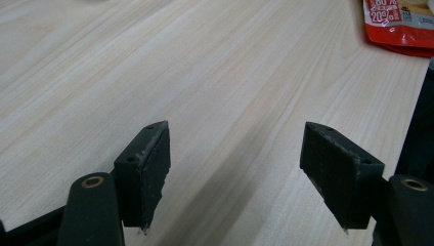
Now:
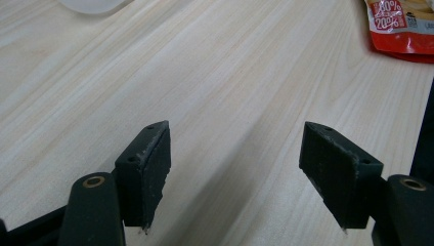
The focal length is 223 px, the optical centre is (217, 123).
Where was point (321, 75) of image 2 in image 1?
[316, 63]
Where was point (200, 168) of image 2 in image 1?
[192, 143]
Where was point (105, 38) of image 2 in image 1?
[107, 18]
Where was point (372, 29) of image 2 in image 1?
[367, 22]
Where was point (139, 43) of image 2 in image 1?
[140, 24]
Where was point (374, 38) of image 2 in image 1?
[369, 30]
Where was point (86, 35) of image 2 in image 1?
[89, 14]
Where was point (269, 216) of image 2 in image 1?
[258, 191]
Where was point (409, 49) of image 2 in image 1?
[404, 42]
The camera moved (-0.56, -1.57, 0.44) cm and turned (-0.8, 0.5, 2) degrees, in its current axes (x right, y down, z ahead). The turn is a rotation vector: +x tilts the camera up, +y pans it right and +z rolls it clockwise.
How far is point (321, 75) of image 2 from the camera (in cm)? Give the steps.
In image 1: (316, 63)
Lens distortion: small
Corrected for the turn = (316, 63) rotated by (0.8, -0.5, -2) degrees = (312, 56)
Parallax in y = 56 - 75 = -19 px
Pixels from centre = 56 - 123 = -67 px
Depth = (focal length * move down - pixels from centre * move ahead) / parallax = (223 * (-1.57) - (-67) * 0.44) / (-19) = (-350.11 - (-29.48)) / (-19) = -320.63 / (-19) = 16.9 cm
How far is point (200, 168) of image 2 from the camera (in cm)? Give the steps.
In image 1: (192, 143)
Lens distortion: small
Corrected for the turn = (192, 143) rotated by (0.8, -0.5, -2) degrees = (191, 141)
Parallax in y = 141 - 168 = -27 px
Pixels from centre = 141 - 123 = 18 px
Depth = (focal length * move down - pixels from centre * move ahead) / parallax = (223 * (-1.57) - 18 * 0.44) / (-27) = (-350.11 - 7.92) / (-27) = -358.03 / (-27) = 13.3 cm
